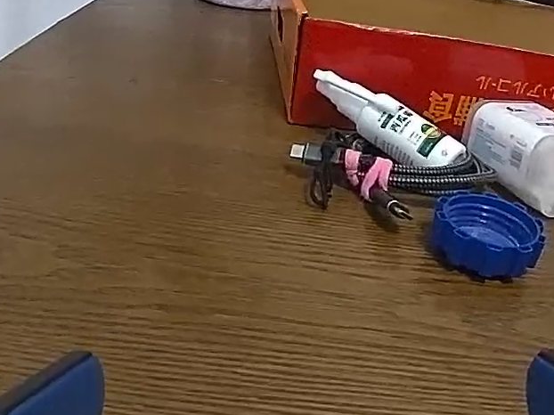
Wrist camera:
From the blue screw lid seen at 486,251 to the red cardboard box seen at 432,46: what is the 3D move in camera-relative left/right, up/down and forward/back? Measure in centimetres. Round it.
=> Left: 0 centimeters, then up: 12 centimeters, then forward: 12 centimeters.
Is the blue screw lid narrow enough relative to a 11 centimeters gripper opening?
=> Yes.
